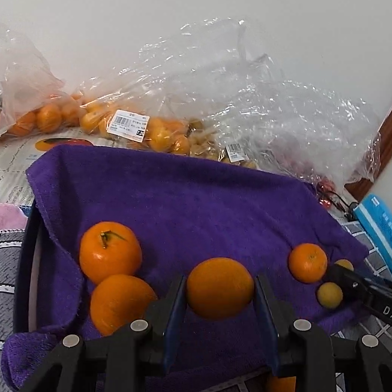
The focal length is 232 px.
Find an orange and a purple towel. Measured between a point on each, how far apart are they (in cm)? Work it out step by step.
Orange: pixel (220, 287), depth: about 10.4 cm
Purple towel: pixel (186, 206), depth: about 23.4 cm
Gap across the image: about 5.8 cm
Depth gap = 23.4 - 10.4 = 13.0 cm
Straight-line distance = sqrt(gap across the image^2 + depth gap^2) = sqrt(5.8^2 + 13.0^2) = 14.2 cm
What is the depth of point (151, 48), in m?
0.238
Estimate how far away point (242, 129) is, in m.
0.315
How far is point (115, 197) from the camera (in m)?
0.201
